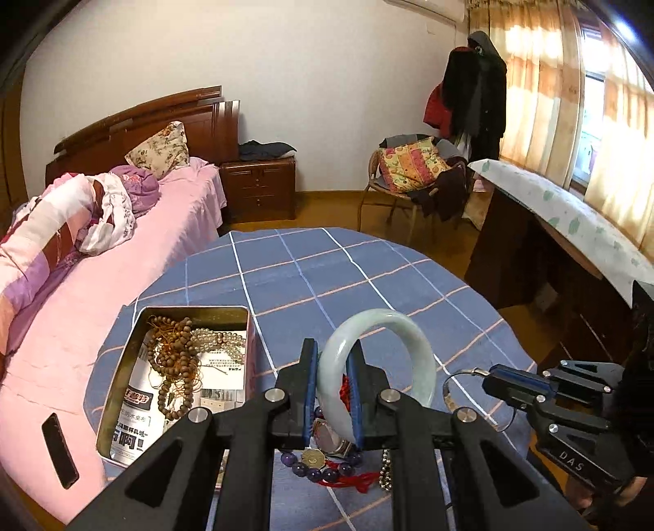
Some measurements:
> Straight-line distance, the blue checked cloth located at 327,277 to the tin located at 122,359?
about 12.2 inches
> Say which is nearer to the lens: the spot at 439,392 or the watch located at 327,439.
the watch located at 327,439
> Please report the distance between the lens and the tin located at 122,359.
about 7.6 inches
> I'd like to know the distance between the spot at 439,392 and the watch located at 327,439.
about 5.4 inches
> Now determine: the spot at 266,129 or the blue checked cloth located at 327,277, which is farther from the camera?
the spot at 266,129
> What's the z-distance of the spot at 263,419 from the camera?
about 2.7 inches
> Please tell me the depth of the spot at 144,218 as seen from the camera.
about 34.5 inches
